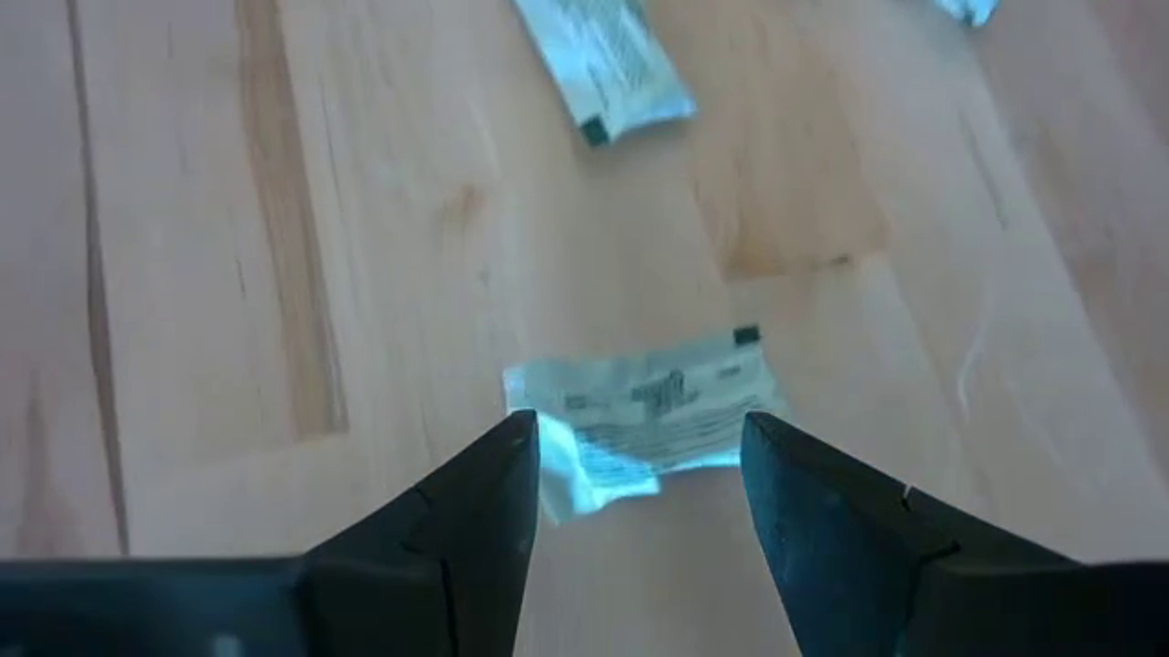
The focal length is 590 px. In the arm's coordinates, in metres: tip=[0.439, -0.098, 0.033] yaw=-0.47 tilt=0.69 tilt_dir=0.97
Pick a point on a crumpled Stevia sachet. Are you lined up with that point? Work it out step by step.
Crumpled Stevia sachet: pixel (643, 415)
Where the gripper would land, going straight down: (634, 446)
Offset right in the picture ≈ 0.002 m
Offset up in the picture ≈ 0.007 m
Picture right, in the arm's axes = (cos(yaw), sin(yaw)) = (cos(-0.47), sin(-0.47)) = (0.892, -0.453)
Picture up, in the arm's axes = (-sin(yaw), cos(yaw)) = (0.453, 0.892)
Move = offset right * picture right + offset up * picture up = 0.002 * (0.892, -0.453) + 0.007 * (0.453, 0.892) = (0.005, 0.005) m
Goal = tip + move = (0.439, -0.098) + (0.005, 0.005) = (0.444, -0.093) m
Distance to move = sqrt(0.005^2 + 0.005^2) = 0.007 m
Lined up (within 0.02 m)? 0.007 < 0.02, so yes
